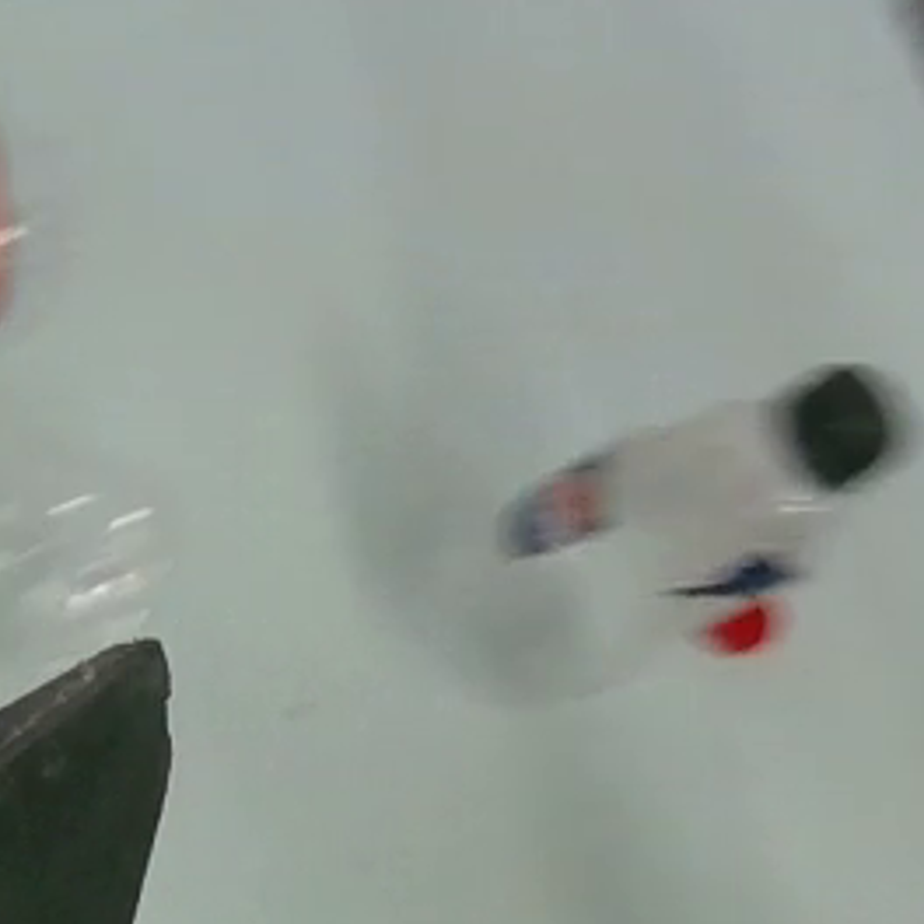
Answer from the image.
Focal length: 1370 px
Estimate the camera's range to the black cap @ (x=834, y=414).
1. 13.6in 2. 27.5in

1

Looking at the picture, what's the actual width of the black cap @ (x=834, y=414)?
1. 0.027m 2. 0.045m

1

